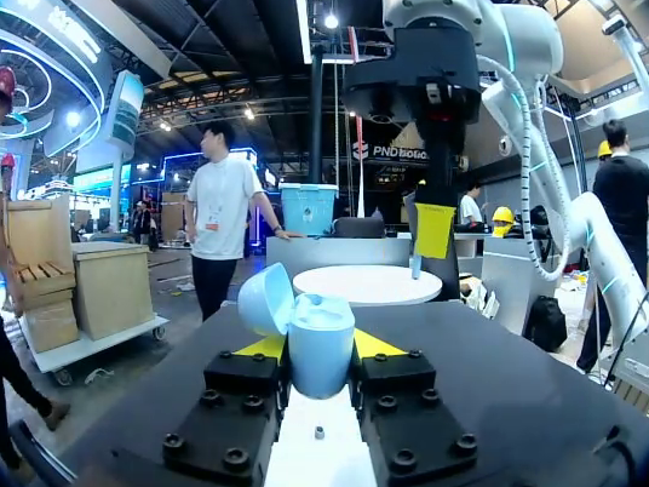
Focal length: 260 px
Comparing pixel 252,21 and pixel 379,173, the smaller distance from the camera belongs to pixel 252,21.
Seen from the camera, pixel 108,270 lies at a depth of 1.17 metres.
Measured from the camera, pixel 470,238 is 2.34 metres away.
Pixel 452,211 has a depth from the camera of 0.15 metres.
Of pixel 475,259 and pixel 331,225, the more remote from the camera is pixel 475,259.
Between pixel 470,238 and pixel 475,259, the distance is 0.23 metres.
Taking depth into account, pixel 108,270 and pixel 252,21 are 3.50 metres apart.
